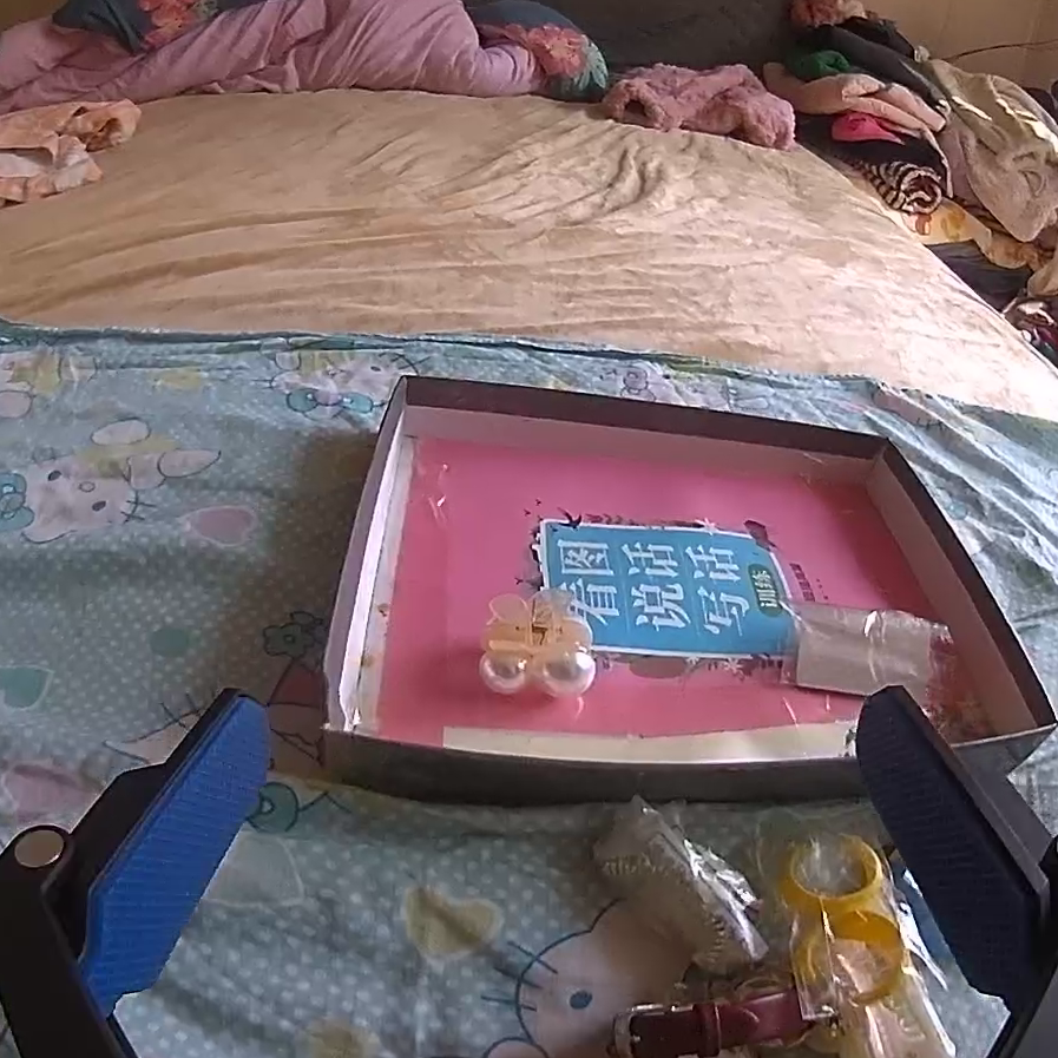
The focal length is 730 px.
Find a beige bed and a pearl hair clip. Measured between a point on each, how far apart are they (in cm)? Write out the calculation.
Beige bed: pixel (383, 221), depth ≈ 65.6 cm
Pearl hair clip: pixel (537, 657), depth ≈ 26.7 cm
Difference across the image ≈ 36.7 cm
Depth difference = 65.6 - 26.7 = 38.9 cm
Straight-line distance = √(difference across the image² + depth difference²) = √(36.7² + 38.9²) = 53.5 cm
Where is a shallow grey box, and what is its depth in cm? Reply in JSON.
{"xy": [372, 504], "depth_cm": 31.1}
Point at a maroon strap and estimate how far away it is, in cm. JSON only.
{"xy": [714, 1029], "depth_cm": 15.5}
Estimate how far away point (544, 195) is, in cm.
80.2
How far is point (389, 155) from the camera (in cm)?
86.1
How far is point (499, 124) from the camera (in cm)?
110.6
